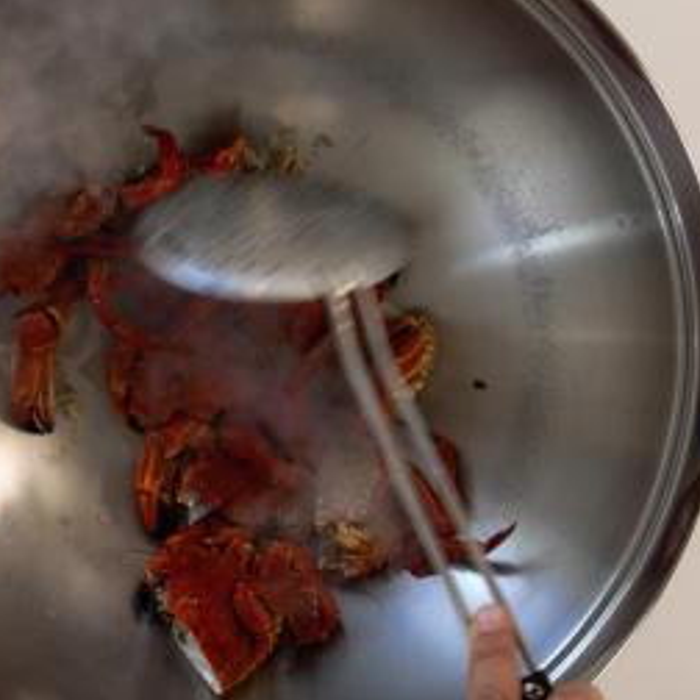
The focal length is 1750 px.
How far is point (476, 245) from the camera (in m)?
0.733
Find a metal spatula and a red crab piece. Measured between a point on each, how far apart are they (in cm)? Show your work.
Metal spatula: at (343, 276), depth ≈ 71.2 cm
Red crab piece: at (215, 604), depth ≈ 71.1 cm
Offset across the image ≈ 14.3 cm
Depth offset = 71.2 - 71.1 = 0.1 cm
Straight-line distance = sqrt(offset across the image^2 + depth offset^2) = sqrt(14.3^2 + 0.1^2) = 14.3 cm
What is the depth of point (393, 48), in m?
0.716
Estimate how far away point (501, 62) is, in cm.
69.7
